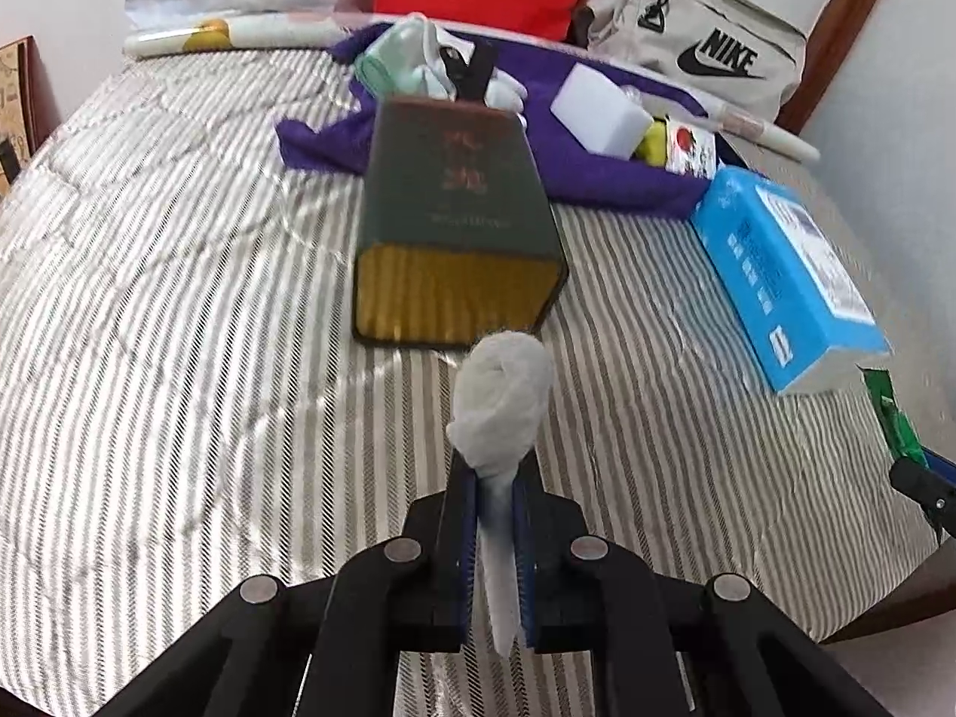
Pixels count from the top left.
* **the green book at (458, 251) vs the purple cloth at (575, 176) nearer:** the green book
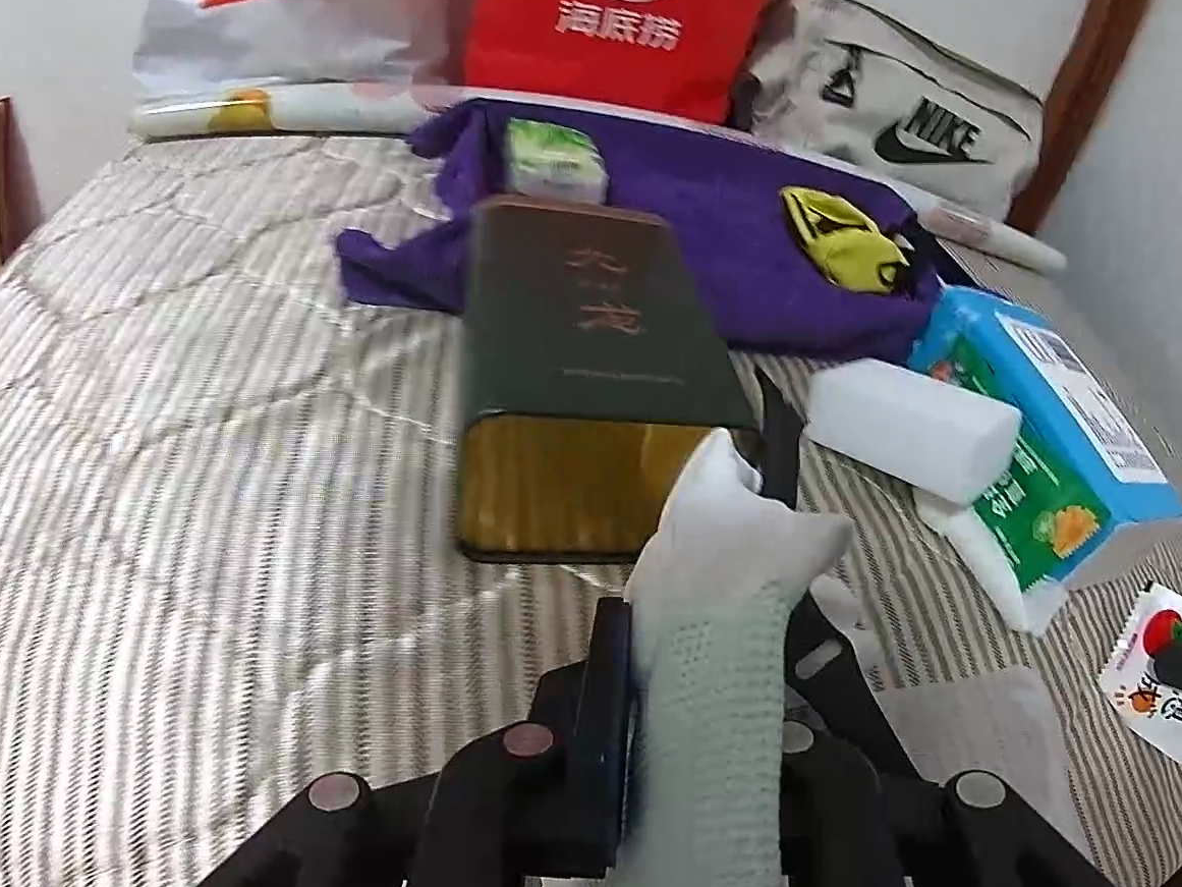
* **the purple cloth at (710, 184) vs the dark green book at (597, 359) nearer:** the dark green book
